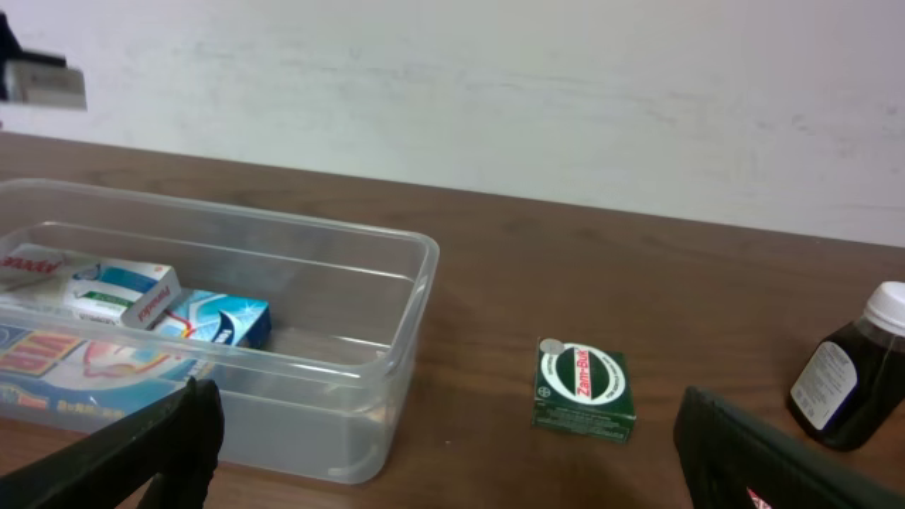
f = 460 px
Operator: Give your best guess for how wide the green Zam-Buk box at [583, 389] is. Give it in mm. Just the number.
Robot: 60
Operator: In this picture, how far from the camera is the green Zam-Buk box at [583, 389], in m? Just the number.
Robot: 0.295
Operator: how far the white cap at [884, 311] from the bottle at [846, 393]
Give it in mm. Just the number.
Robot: 56
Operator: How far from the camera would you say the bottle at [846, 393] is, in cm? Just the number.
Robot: 28.3
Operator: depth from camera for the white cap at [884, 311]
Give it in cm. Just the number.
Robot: 26.6
